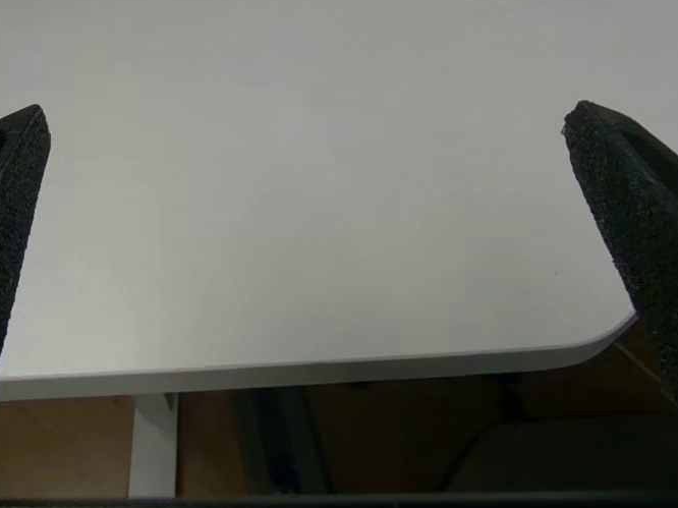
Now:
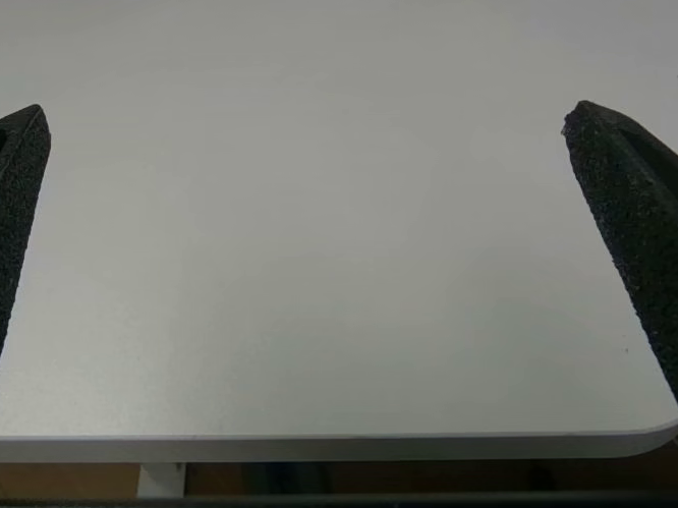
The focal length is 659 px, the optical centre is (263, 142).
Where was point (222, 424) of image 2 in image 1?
[202, 358]
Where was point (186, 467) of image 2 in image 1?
[177, 397]
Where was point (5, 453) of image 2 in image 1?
[12, 392]
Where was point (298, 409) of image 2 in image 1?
[270, 342]
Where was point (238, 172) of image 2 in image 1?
[210, 130]
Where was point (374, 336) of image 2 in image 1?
[337, 275]
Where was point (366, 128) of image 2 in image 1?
[330, 83]
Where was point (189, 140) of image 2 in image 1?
[163, 101]
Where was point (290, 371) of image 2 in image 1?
[262, 309]
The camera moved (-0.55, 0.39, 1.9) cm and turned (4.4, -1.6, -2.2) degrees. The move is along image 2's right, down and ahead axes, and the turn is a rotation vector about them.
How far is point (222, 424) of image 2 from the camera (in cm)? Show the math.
Match in image 1: (202, 358)
Lens distortion: small
With the camera's turn undone = (202, 358) rotated by (-4.4, 1.6, 2.2) degrees = (210, 413)
Shift in x = 210 - 222 = -12 px
Pixels from centre = 210 - 263 = -53 px
Depth = (focal length × move right - pixels from centre × move ahead) / shift = (659 × (-0.55) - (-53) × 1.9) / (-12) = (-362.45 - (-100.7)) / (-12) = -261.75 / (-12) = 21.8 cm
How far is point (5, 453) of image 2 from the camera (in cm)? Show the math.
Match in image 1: (12, 392)
Lens distortion: small
With the camera's turn undone = (12, 392) rotated by (-4.4, 1.6, 2.2) degrees = (15, 439)
Shift in y = 439 - 453 = -14 px
Pixels from centre = 439 - 142 = 297 px
Depth = (focal length × move down - pixels from centre × move ahead) / shift = (659 × 0.39 - 297 × 1.9) / (-14) = (257.01 - 564.3) / (-14) = -307.29 / (-14) = 21.9 cm
